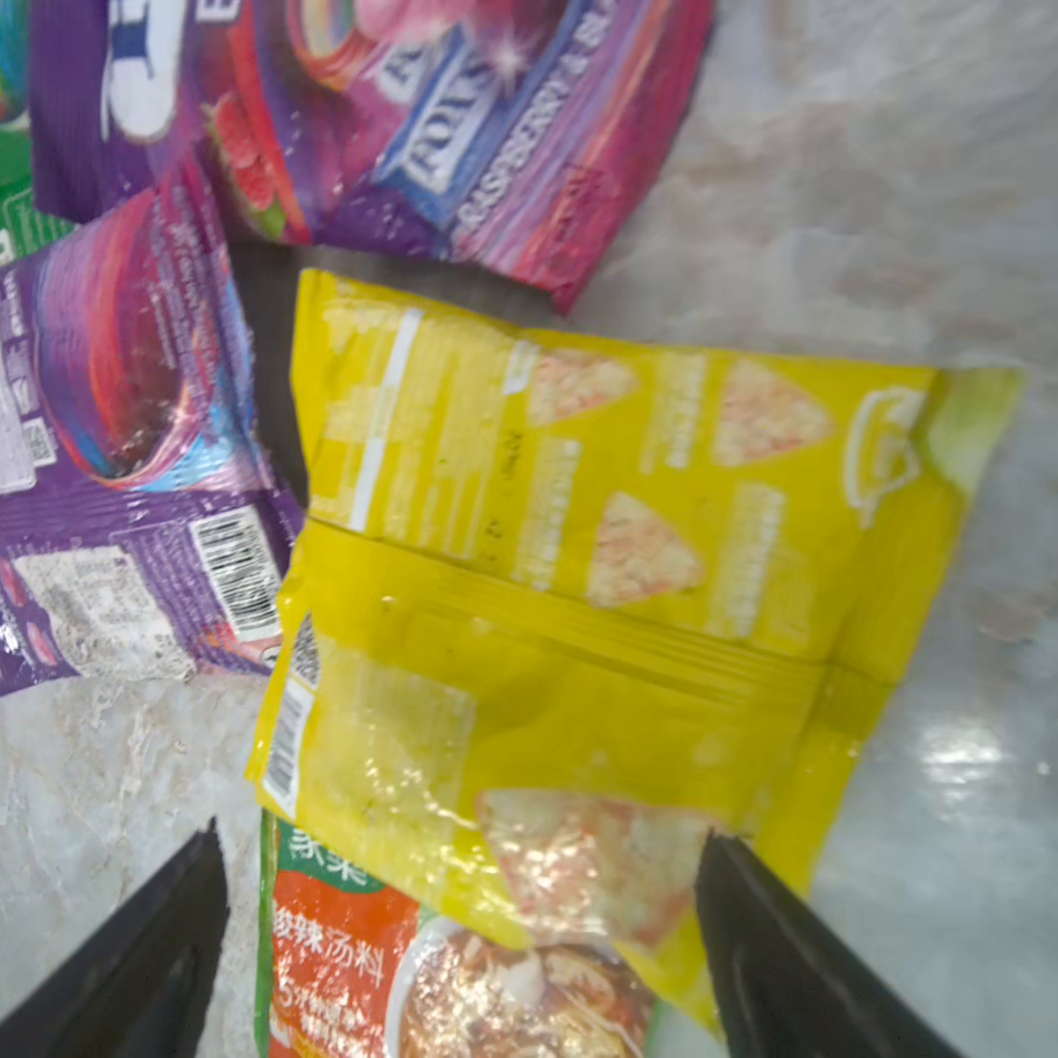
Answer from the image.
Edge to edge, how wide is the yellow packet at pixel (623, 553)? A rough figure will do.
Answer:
I'd say 13 centimetres.
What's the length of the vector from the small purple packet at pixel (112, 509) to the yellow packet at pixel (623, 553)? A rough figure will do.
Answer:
That's roughly 14 centimetres.
